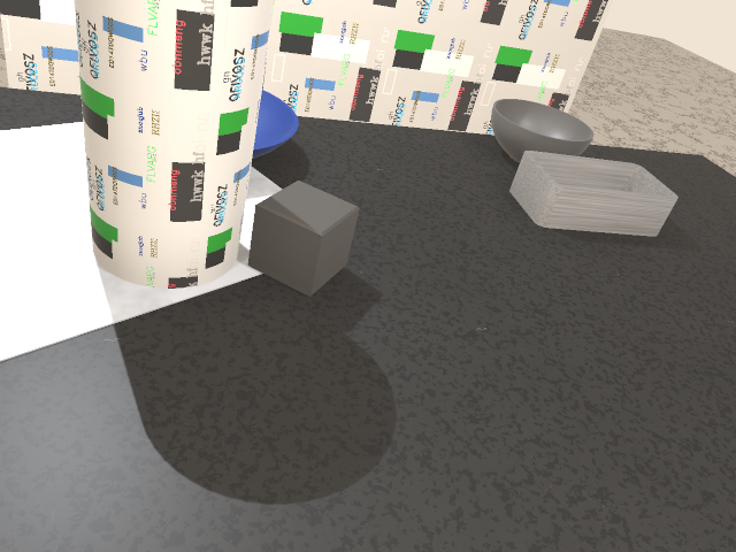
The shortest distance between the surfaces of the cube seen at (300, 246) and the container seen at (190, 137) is 0.007 m.
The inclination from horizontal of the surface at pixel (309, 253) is 90°.
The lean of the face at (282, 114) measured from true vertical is 39°.
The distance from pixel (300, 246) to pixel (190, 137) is 0.086 m.
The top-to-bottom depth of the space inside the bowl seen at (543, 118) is 0.039 m.
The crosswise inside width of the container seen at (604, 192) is 0.056 m.
